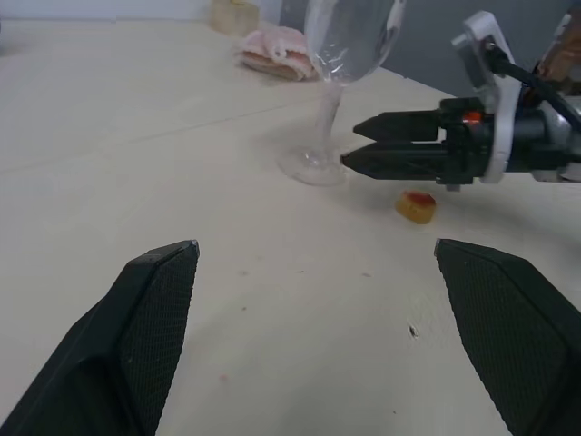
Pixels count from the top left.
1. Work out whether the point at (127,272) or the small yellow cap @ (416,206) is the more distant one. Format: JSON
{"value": "small yellow cap @ (416,206)"}
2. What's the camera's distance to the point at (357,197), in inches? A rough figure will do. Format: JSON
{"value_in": 12}
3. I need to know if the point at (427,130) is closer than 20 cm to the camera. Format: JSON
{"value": false}
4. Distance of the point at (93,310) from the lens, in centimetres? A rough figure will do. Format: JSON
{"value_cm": 7}
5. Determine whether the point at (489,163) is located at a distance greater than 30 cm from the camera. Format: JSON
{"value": false}
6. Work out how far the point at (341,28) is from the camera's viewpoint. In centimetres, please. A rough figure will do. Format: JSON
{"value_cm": 24}
